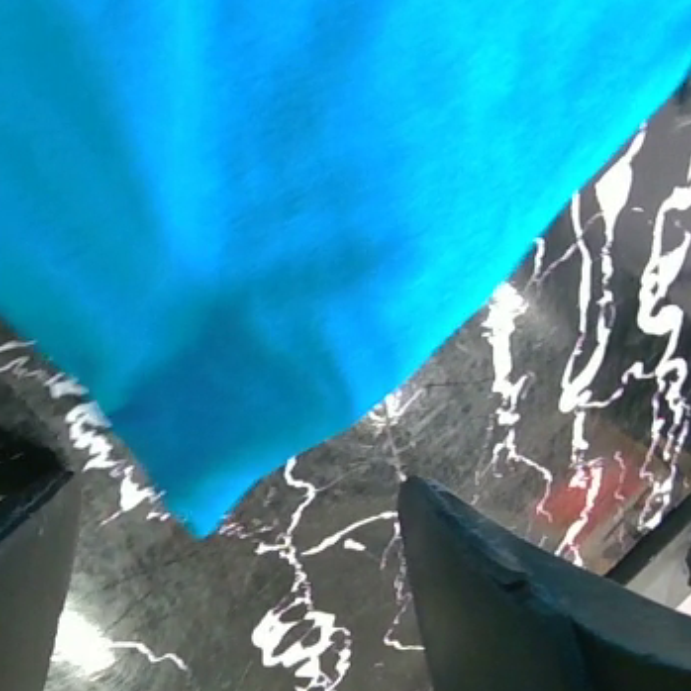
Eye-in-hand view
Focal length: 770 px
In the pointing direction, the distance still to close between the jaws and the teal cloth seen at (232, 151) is 1.6 centimeters.
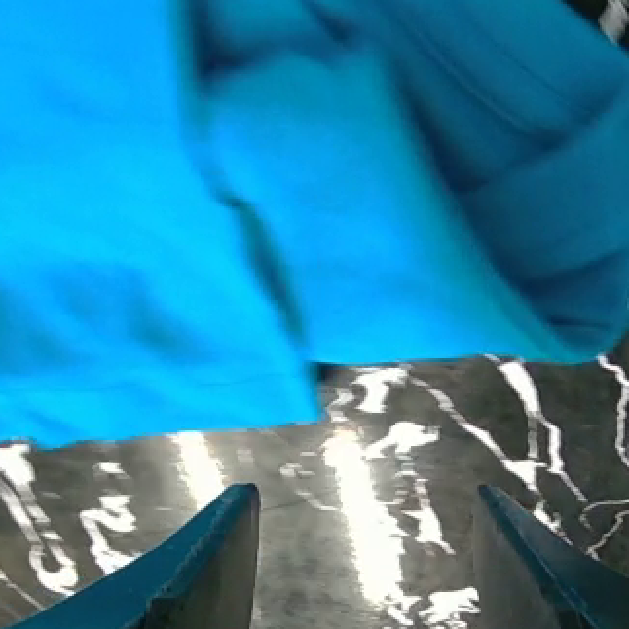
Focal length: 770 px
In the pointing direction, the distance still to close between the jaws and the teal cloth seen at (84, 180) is 6.6 centimeters.
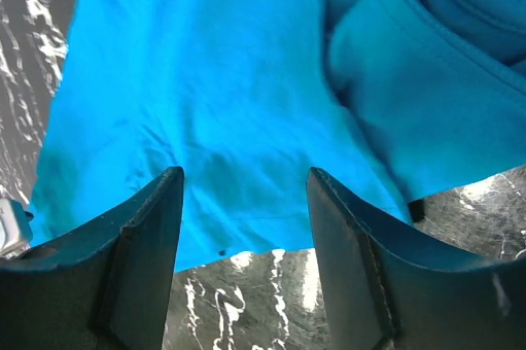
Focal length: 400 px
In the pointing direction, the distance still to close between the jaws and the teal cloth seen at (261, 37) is 6.1 centimeters.
